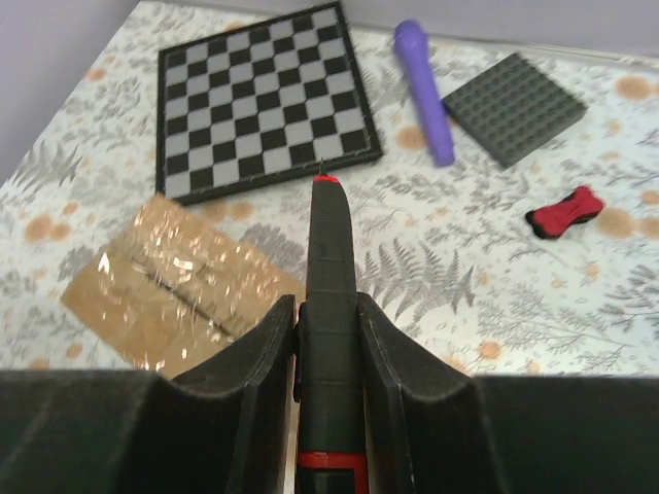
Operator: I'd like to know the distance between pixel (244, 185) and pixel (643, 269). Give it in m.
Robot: It comes to 0.478 metres.
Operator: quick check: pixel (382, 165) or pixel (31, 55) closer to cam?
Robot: Pixel (382, 165) is nearer the lens.
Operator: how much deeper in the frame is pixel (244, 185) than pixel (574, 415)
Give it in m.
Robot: Roughly 0.508 metres.
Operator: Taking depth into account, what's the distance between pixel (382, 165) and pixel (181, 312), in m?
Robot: Best guess: 0.357 metres.
